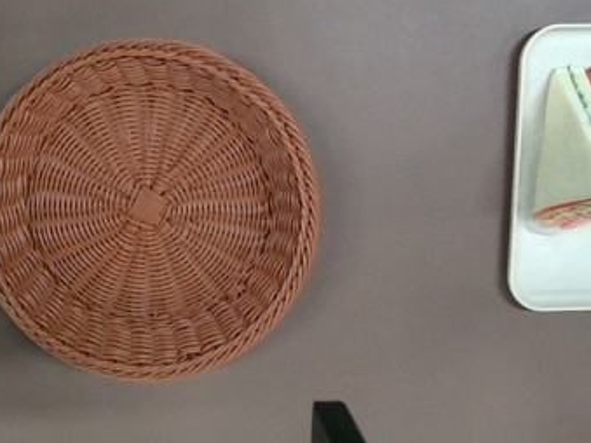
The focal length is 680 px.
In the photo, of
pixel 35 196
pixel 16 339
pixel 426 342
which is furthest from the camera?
pixel 426 342

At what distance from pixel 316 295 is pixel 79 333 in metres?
0.222

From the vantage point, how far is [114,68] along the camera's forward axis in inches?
21.48

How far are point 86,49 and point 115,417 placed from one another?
35.2 cm

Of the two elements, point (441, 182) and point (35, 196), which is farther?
point (441, 182)

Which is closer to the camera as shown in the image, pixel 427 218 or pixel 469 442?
pixel 427 218

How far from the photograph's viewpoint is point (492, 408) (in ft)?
2.303

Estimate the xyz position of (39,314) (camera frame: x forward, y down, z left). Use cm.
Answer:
(57.3, 8.2, 22.4)

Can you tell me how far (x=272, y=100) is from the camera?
1.813ft

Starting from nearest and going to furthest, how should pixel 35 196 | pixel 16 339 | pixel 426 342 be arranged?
pixel 35 196 → pixel 16 339 → pixel 426 342

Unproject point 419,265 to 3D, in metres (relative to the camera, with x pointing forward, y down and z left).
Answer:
(0.663, 0.041, -0.114)

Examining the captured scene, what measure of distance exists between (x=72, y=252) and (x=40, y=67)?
16.9 centimetres

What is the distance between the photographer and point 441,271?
2.187 feet

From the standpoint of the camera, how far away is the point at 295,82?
610 mm

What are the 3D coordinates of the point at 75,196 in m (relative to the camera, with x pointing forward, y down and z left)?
(0.588, -0.023, 0.197)

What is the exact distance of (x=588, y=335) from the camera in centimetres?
70.1

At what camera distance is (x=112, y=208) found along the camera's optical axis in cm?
59.5

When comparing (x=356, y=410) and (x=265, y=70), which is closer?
(x=265, y=70)

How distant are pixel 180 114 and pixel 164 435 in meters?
0.313

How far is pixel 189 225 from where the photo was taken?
0.608 metres

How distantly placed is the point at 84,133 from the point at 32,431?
0.298 metres

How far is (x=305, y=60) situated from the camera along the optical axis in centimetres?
60.7

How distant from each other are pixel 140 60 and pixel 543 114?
0.369m
